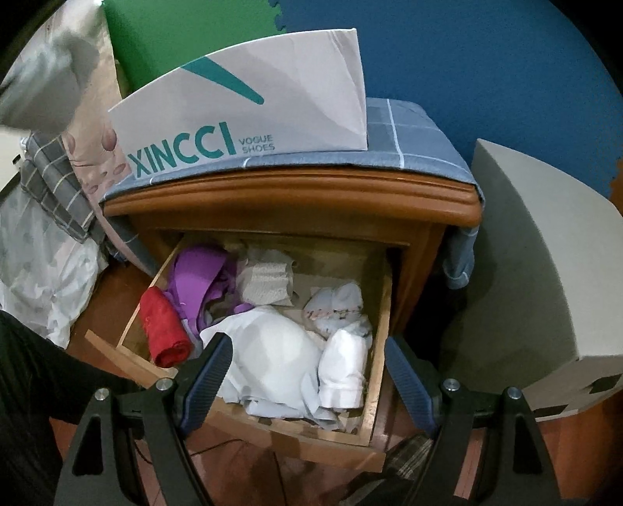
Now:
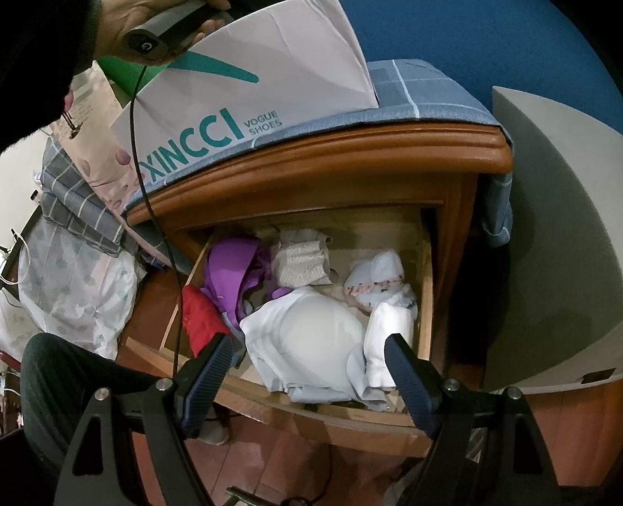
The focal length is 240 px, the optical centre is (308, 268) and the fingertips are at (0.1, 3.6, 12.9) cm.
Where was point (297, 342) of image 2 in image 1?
[255, 357]
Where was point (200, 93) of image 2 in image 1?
[204, 101]
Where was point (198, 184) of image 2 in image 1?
[183, 191]
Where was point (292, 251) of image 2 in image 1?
[258, 269]
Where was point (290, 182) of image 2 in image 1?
[271, 206]
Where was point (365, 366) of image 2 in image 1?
[318, 386]
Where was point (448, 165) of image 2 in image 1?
[422, 214]
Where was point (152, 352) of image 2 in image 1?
[111, 349]
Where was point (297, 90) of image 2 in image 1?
[296, 119]
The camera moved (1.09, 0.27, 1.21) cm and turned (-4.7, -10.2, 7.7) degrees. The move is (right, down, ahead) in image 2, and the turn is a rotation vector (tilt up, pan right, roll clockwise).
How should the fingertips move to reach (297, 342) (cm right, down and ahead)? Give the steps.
Same point in image 1: (255, 357)
Lens distortion: too large to triangulate
Estimated depth ≈ 25.4 cm
Right of the camera ≈ -1.2 cm
Down from the camera ≈ 8.1 cm
From the fingertips = (right, down, depth) − fingertips = (-1.2, 8.1, 25.4) − (0.1, 3.6, 12.9) = (-1.3, 4.5, 12.5) cm
If I closed now, would that point be between the fingertips? no
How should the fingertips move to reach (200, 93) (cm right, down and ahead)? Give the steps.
Same point in image 1: (204, 101)
Lens distortion: too large to triangulate
Estimated depth ≈ 15.2 cm
Right of the camera ≈ -9.4 cm
Down from the camera ≈ -15.4 cm
From the fingertips = (right, down, depth) − fingertips = (-9.4, -15.4, 15.2) − (0.1, 3.6, 12.9) = (-9.5, -19.0, 2.3) cm
If I closed now, would that point be between the fingertips? no
